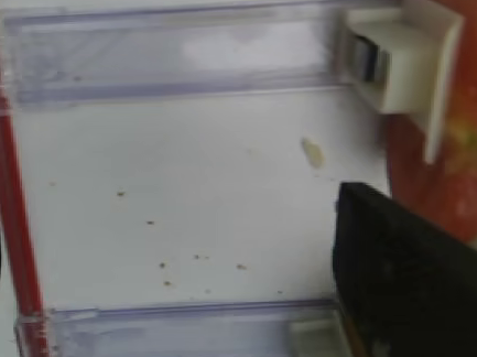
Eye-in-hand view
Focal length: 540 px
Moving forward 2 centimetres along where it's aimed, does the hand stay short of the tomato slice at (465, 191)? yes
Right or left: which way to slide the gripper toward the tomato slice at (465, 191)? right
